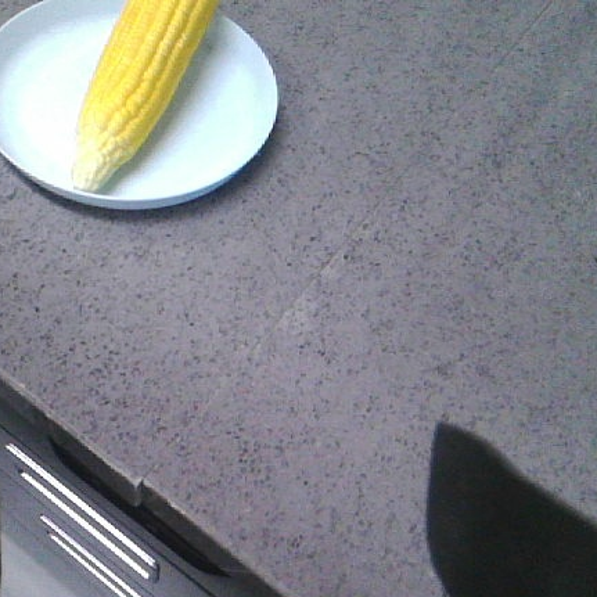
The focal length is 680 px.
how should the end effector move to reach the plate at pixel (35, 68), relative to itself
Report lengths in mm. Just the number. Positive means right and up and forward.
[-114, 65, 366]
